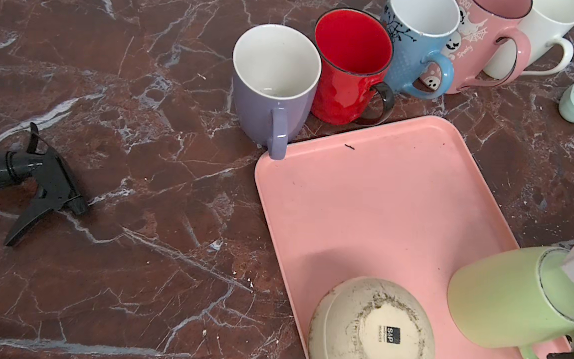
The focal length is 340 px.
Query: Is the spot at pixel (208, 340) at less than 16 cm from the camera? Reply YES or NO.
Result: NO
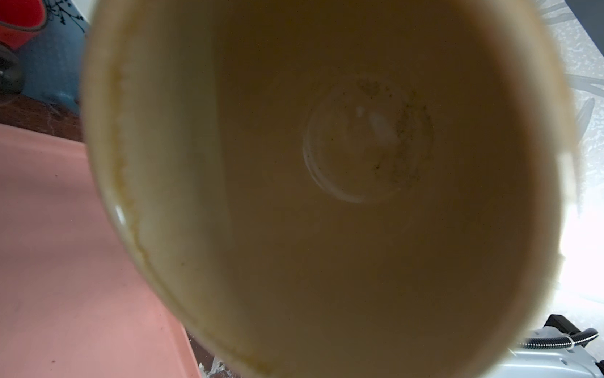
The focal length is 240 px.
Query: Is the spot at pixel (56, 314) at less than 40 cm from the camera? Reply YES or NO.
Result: YES
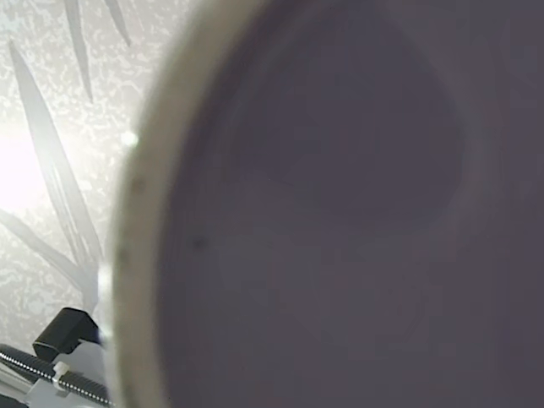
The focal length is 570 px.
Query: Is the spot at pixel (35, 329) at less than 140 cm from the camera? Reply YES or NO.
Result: YES
